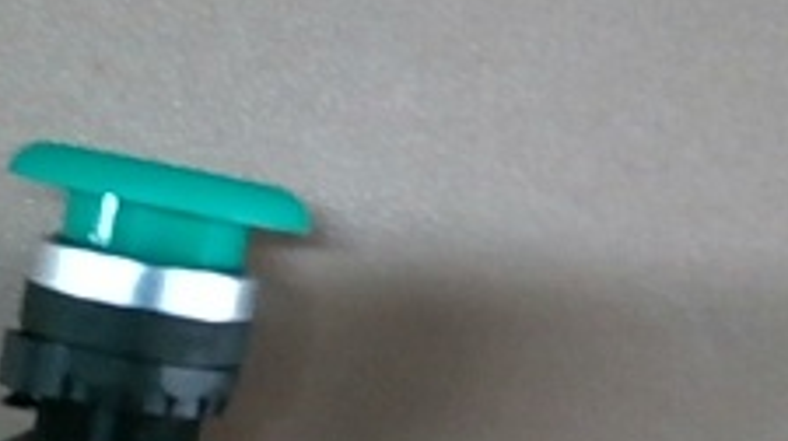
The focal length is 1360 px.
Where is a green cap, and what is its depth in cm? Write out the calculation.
Pixel: (138, 208)
Edge pixels: (146, 262), (165, 166)
Apparent size = sqrt((165 - 146)^2 + (262 - 166)^2) = 98 px
True size: about 1.2 cm
Distance from the camera = focal length * true size / apparent size = 1360 * 1.2 / 98 = 16.7 cm
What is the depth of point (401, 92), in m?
0.19
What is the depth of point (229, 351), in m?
0.17
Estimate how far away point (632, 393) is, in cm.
19.5
